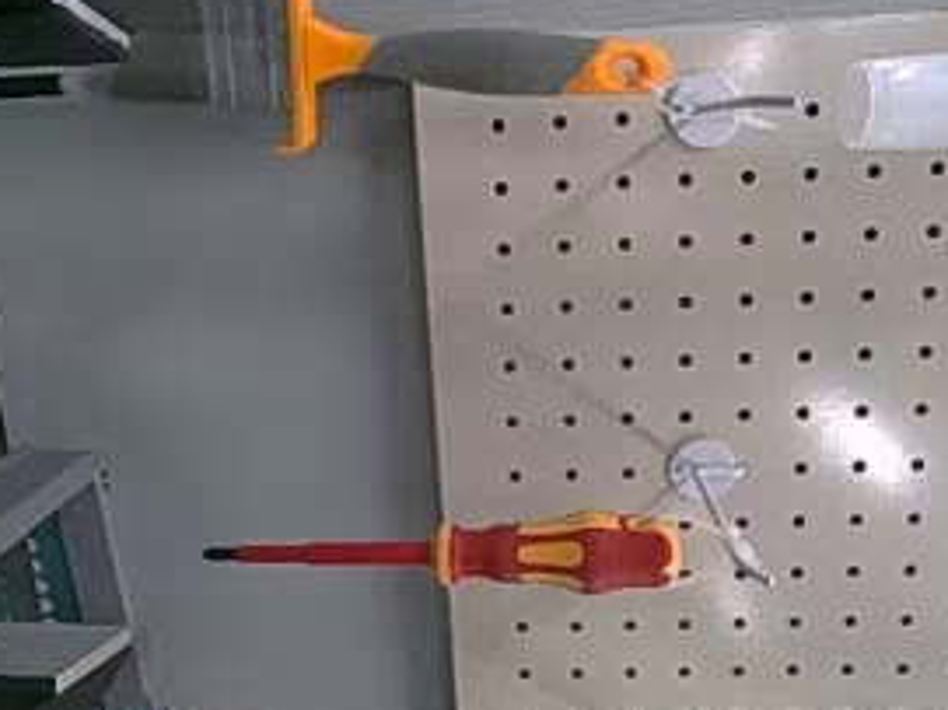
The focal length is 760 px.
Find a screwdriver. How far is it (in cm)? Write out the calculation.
Location: (592, 550)
Endpoints: (204, 552), (680, 552)
Apparent span = 680 - 204 = 476 px
Actual span ≈ 19.9 cm
Distance = focal length × actual span / apparent span = 760 × 19.9 / 476 = 31.8 cm
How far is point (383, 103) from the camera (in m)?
0.382
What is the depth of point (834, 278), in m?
0.360
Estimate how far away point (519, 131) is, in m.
0.356
